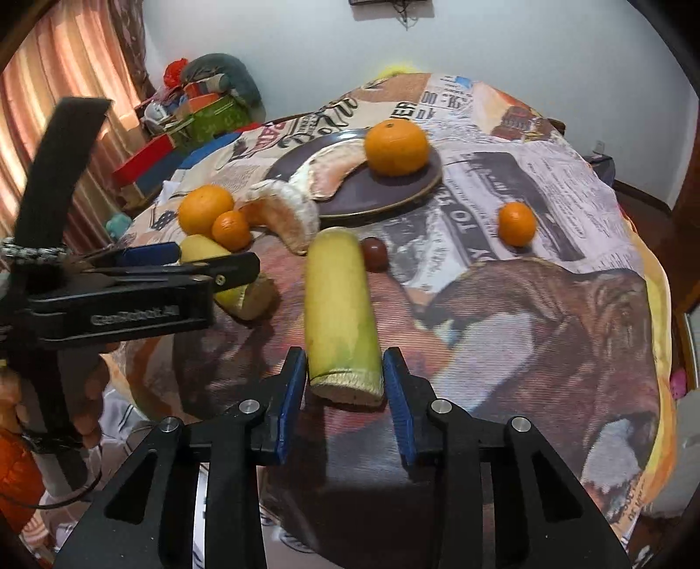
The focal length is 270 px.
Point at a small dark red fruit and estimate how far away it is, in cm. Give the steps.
Pixel: (375, 254)
Edges: (371, 236), (380, 272)
Size in pixels = √((380 − 371)² + (272 − 236)²) = 37 px
True size ≈ 2.5 cm
Distance = focal length × true size ÷ size in pixels = 270 × 2.5 ÷ 37 = 18.2 cm
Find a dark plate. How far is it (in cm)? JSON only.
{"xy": [420, 184], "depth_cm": 23.1}
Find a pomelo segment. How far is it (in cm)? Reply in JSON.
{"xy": [333, 175], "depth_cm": 26.1}
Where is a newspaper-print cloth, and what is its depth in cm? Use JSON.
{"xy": [547, 307], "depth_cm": 14.1}
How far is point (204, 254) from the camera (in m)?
0.19
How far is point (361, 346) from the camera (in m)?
0.12
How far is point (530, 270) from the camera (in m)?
0.16
